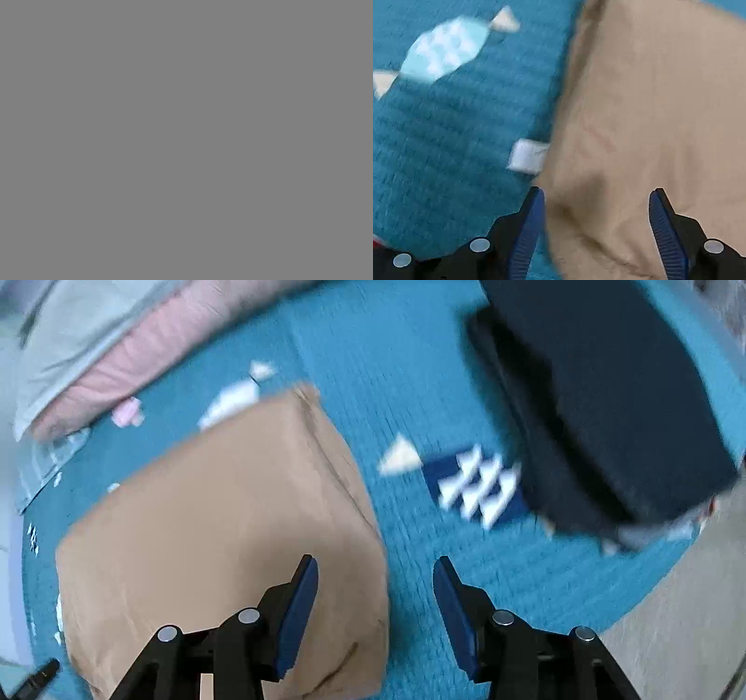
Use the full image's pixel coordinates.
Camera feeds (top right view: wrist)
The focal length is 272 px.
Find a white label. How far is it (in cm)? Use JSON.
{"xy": [528, 156], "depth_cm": 22.3}
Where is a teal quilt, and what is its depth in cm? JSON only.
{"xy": [420, 115], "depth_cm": 21.6}
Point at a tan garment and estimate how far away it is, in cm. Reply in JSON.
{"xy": [707, 124], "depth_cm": 22.0}
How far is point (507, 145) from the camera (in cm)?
22.3
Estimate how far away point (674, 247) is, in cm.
8.3
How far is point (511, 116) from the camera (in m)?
0.230
